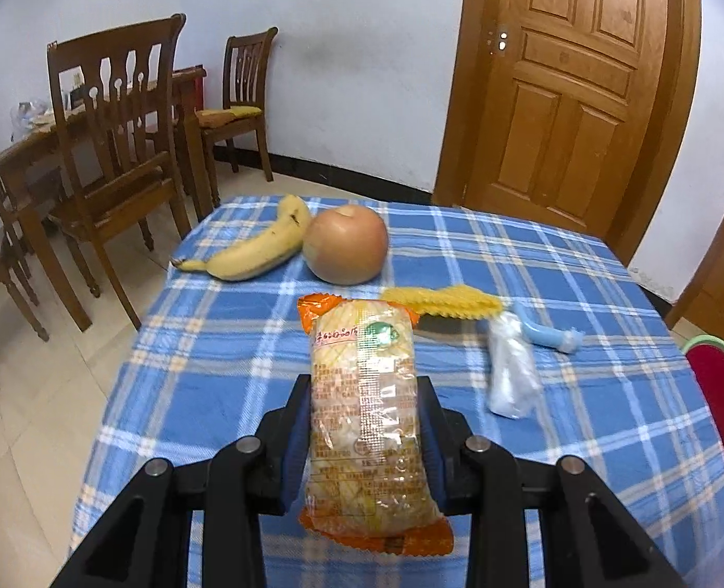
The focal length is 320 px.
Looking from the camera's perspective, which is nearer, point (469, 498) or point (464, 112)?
point (469, 498)

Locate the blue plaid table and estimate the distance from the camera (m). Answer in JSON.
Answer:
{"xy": [215, 354], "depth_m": 0.207}

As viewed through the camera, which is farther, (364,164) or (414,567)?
(364,164)

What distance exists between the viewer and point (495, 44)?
1.019 metres

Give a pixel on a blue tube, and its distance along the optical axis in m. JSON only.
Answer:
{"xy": [549, 335], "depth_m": 0.225}

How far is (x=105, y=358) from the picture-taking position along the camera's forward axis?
793 mm

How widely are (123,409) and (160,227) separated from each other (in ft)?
4.999

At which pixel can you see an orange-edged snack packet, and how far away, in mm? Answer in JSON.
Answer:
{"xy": [366, 416], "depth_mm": 99}

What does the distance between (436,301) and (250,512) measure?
176 mm

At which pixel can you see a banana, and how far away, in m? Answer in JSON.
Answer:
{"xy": [257, 255], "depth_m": 0.257}

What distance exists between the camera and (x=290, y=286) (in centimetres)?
26.5

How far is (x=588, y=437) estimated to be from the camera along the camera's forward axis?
0.169m

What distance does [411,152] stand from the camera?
1.357m

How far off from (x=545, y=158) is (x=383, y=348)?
1536mm

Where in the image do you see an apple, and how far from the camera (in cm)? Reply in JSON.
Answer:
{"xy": [346, 243], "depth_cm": 23.4}

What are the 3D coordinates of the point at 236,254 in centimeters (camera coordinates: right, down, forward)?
(-10.5, -3.4, 25.2)

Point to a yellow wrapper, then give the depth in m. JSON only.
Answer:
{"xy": [445, 303], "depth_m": 0.209}

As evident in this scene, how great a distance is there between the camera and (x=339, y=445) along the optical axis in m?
0.096

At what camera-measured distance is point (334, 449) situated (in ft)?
0.314

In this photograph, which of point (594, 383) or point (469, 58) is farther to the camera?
point (469, 58)

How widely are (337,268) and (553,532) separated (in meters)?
0.218

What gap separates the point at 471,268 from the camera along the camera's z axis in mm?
303

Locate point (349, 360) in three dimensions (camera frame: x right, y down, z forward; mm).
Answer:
(-4, 23, 109)
